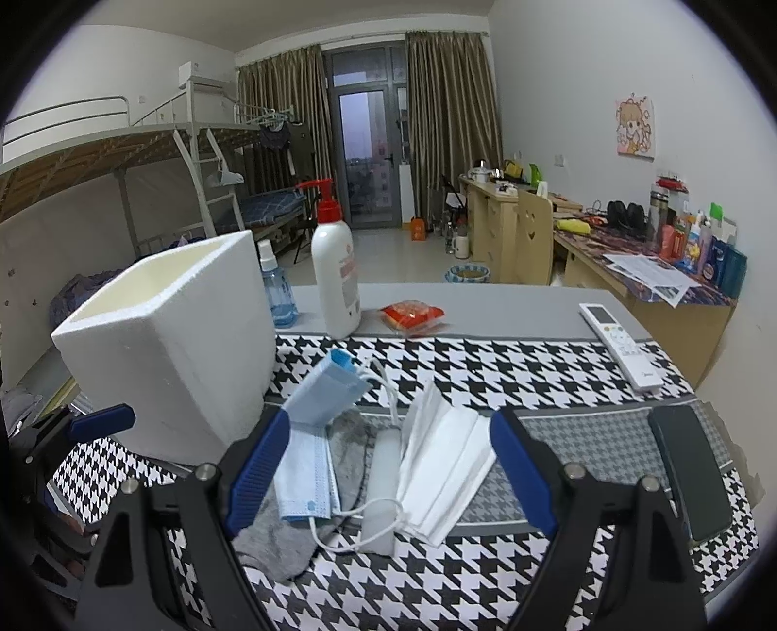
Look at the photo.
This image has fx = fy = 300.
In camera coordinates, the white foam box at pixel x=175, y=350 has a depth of 15 cm.
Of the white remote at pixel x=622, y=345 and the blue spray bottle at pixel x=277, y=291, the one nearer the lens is the white remote.
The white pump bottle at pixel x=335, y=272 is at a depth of 33 cm.
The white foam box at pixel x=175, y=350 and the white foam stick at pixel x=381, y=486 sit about 17 cm from each other.
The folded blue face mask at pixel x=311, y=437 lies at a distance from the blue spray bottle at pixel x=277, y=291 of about 24 cm.
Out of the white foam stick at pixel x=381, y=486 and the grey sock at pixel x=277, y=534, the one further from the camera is the white foam stick.
